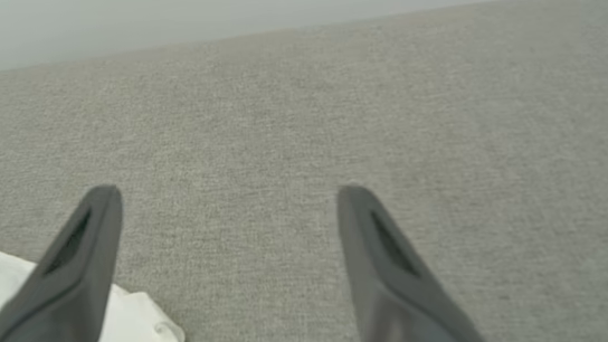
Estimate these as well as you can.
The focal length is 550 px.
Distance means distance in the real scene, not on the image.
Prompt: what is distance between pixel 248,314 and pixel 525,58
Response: 0.235 m

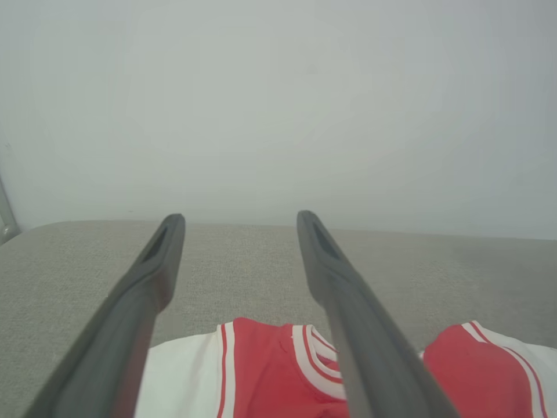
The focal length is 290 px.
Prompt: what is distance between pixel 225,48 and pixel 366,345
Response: 0.558 m

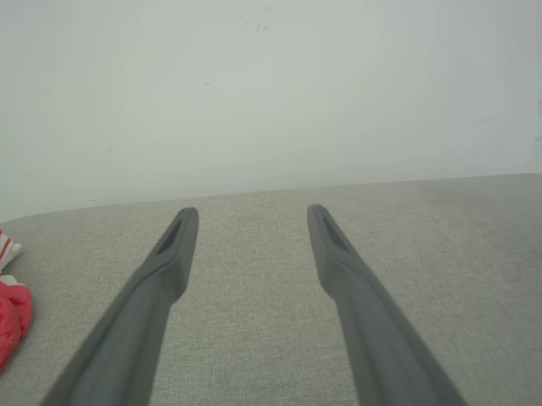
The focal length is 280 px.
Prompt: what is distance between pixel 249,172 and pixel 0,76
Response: 0.483 m

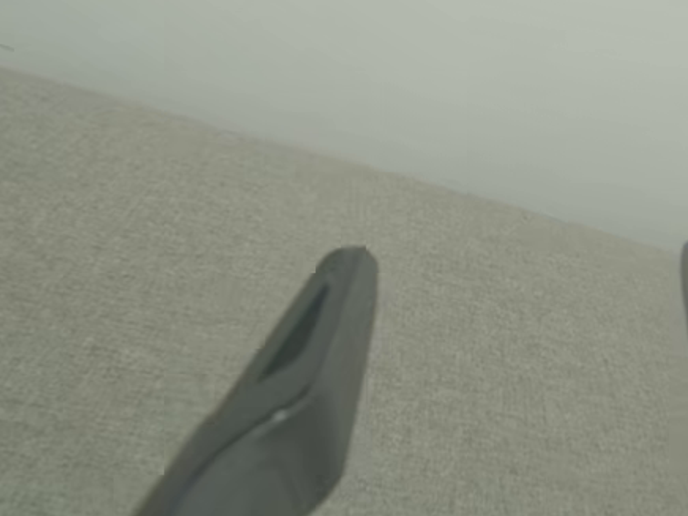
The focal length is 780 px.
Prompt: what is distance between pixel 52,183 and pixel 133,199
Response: 0.032 m

